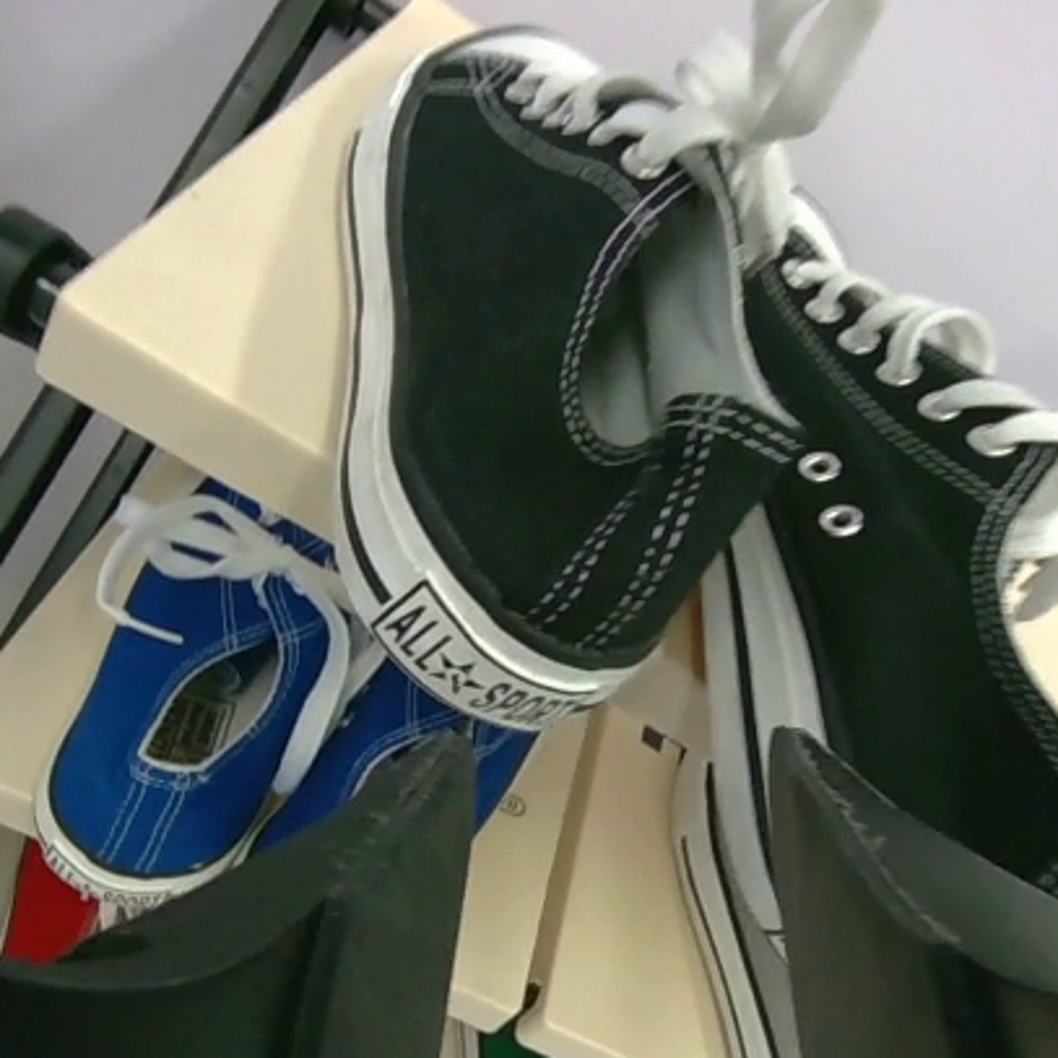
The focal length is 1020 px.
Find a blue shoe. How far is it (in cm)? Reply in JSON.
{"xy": [224, 677], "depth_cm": 34.9}
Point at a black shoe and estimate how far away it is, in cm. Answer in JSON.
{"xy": [565, 435], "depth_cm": 19.2}
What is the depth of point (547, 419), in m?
0.19
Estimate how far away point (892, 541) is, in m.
0.20
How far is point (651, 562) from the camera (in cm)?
16.4
